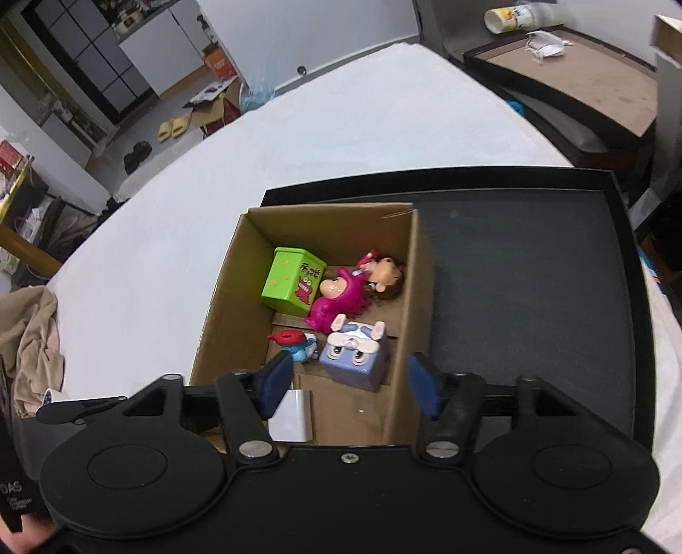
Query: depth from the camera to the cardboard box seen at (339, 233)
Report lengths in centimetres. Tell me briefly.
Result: The cardboard box seen at (339, 233) sits about 27.2 centimeters away.
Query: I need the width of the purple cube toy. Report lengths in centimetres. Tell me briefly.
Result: Somewhere near 4.9 centimeters.
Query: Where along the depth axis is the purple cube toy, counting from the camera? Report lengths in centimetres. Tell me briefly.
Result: Depth: 23.9 centimeters.
